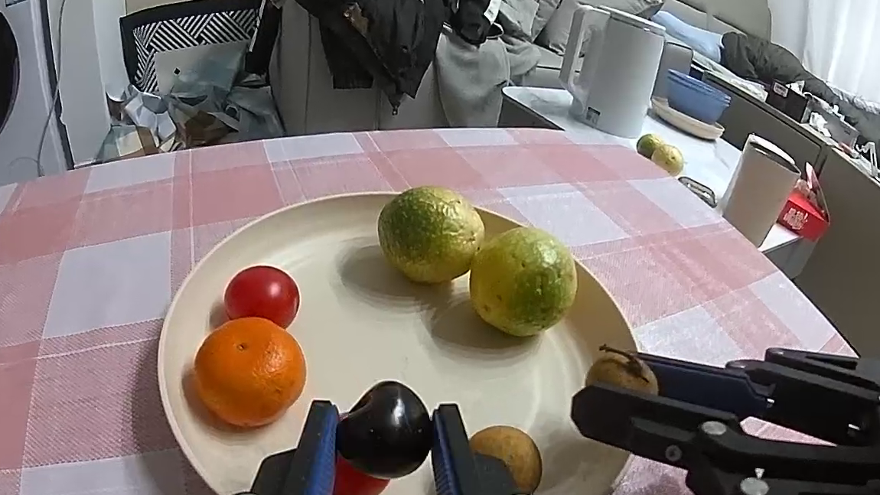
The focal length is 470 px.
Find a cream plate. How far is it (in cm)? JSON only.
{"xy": [365, 327], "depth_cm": 23.7}
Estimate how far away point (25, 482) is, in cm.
15.0
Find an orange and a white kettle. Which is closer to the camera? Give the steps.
Orange: at (250, 372), depth ≈ 17.1 cm
White kettle: at (611, 92), depth ≈ 78.4 cm
Compare the depths: 17.1 < 78.4
Closer to the camera: orange
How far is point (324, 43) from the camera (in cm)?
107.9
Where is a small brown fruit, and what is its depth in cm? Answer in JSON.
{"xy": [510, 444], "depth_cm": 16.0}
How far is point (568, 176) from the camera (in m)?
0.411
